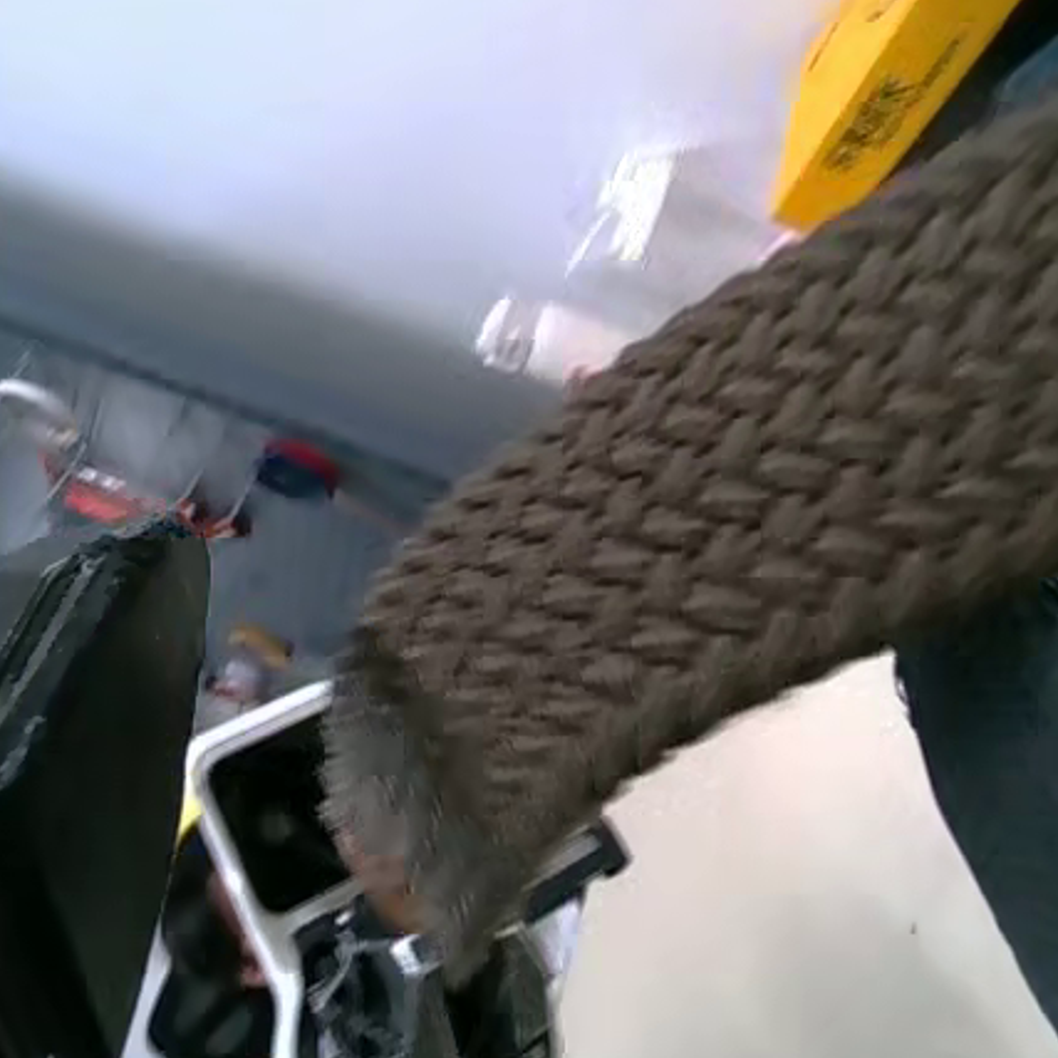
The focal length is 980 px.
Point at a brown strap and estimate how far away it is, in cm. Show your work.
Location: (1004, 370)
Edge pixels: (724, 289), (928, 617)
Apparent size = sqrt((928 - 724)^2 + (617 - 289)^2) = 386 px
Actual size: about 2.6 cm
Depth = focal length * actual size / apparent size = 980 * 2.6 / 386 = 6.6 cm
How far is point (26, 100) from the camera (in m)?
0.813
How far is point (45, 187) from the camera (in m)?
0.883
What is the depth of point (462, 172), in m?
0.750
